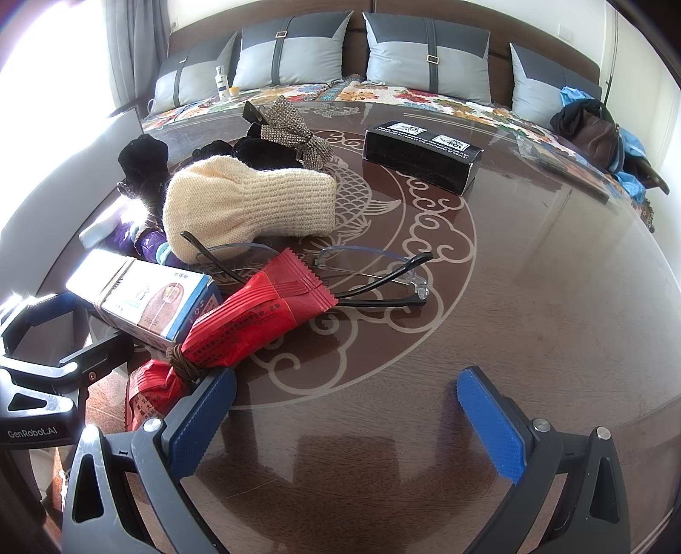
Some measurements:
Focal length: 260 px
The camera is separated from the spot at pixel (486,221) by 181 millimetres.
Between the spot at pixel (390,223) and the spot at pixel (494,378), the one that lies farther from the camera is the spot at pixel (390,223).
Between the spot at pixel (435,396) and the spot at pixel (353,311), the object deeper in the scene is the spot at pixel (353,311).
